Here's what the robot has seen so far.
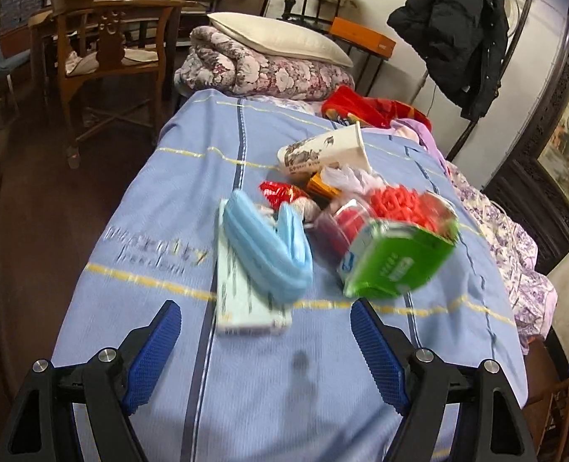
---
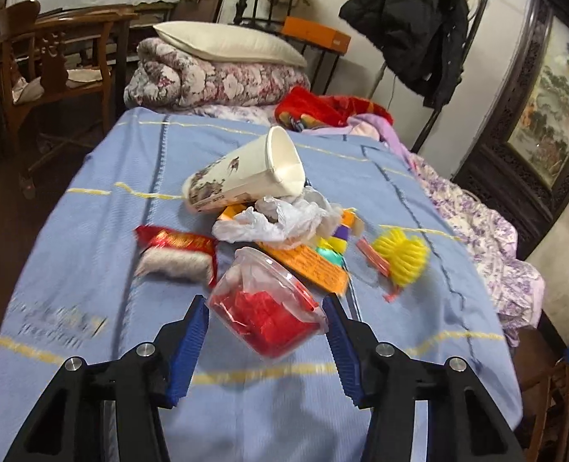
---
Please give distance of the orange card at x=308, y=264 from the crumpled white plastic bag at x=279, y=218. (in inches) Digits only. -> 1.9
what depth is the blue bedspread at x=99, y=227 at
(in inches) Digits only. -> 6.6
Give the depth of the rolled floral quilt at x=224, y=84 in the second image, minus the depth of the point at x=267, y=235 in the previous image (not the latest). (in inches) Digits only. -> 26.1
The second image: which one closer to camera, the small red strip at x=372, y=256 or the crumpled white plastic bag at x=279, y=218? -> crumpled white plastic bag
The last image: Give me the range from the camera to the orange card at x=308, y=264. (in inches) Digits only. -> 7.2
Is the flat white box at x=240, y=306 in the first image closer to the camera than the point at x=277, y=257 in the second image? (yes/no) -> Yes
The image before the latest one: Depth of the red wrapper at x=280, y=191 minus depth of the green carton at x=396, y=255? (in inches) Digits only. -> 1.9
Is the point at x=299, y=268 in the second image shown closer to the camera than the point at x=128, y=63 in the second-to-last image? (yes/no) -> Yes
